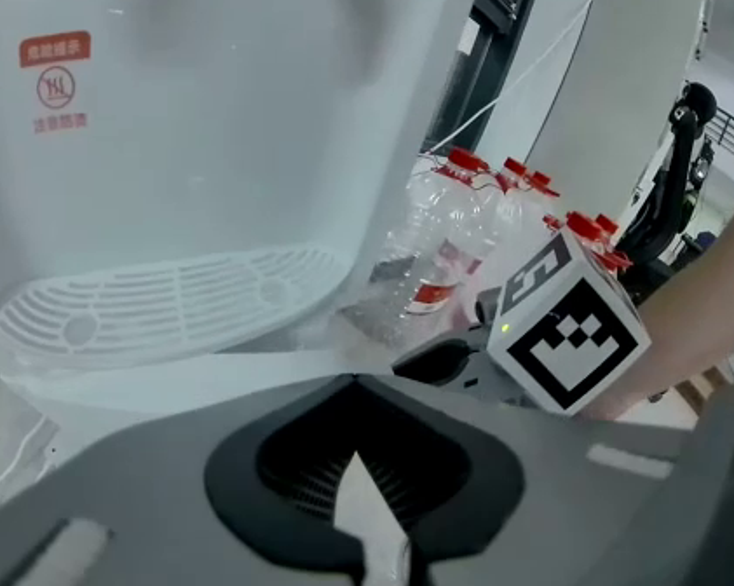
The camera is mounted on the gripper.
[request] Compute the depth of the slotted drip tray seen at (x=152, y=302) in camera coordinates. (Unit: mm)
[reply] 123
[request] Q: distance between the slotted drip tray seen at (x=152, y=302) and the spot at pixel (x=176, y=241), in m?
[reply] 0.039
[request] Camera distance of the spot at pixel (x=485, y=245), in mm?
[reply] 589
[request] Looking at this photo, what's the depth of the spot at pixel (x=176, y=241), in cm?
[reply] 13.4
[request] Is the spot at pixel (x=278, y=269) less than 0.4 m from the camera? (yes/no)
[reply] Yes.
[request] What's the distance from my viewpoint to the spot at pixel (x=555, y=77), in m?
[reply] 0.695
